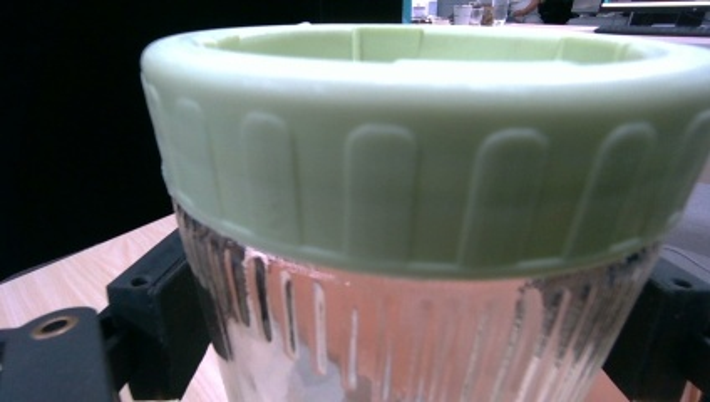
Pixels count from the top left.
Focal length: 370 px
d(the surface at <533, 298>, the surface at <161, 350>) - 66mm
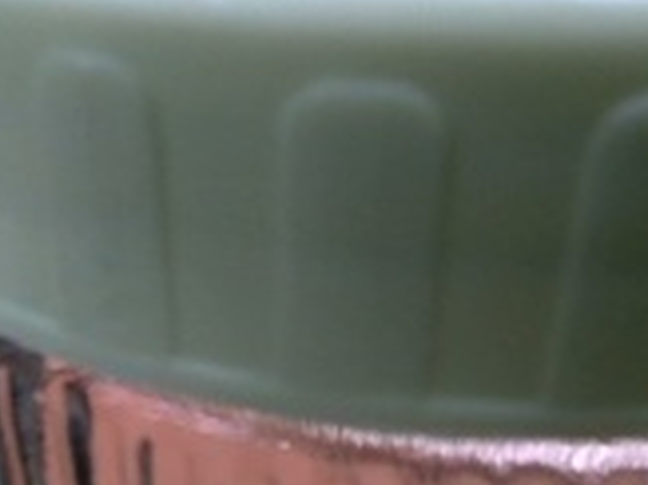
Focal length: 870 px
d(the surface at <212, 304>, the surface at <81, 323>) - 9mm
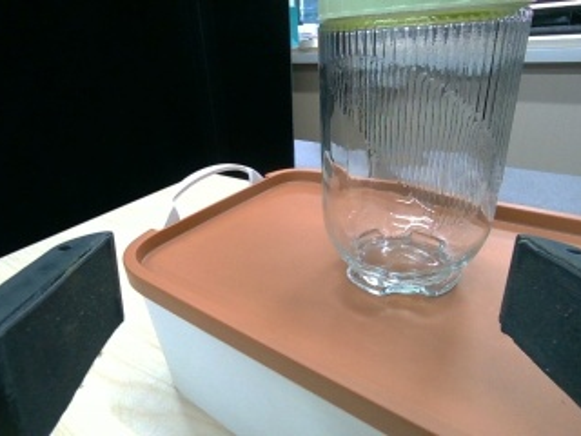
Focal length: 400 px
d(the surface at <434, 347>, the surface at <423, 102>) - 94mm
